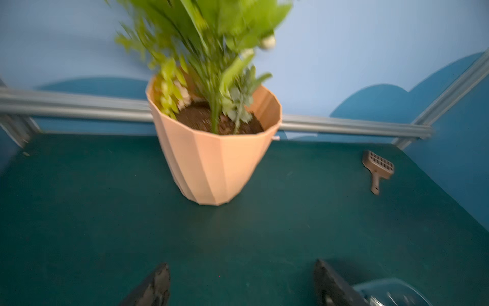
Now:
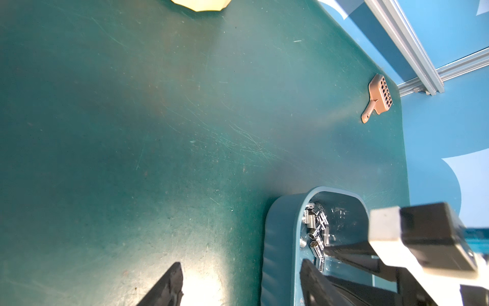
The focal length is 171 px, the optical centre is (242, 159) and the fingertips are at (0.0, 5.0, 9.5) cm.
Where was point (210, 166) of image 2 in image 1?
[264, 299]
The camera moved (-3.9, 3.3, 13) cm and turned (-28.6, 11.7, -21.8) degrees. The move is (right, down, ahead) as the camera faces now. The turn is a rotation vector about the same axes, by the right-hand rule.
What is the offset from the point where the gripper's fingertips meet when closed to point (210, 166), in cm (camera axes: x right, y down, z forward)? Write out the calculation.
Same point in image 1: (264, 299)
Lens distortion: small, but non-square pixels can throw off triangulation
Estimated depth ≈ 18.7 cm
Right of the camera = (x - centre x) × depth / focal length = (210 - 242) × 18.7 / 171 = -3.5 cm
Down from the camera = (y - centre y) × depth / focal length = (166 - 159) × 18.7 / 171 = 0.8 cm
From the fingertips = (right, down, depth) - fingertips = (-3.5, 0.8, 18.7) - (0.0, 5.0, 9.5) = (-3.5, -4.2, 9.2) cm
Between the fingers? no
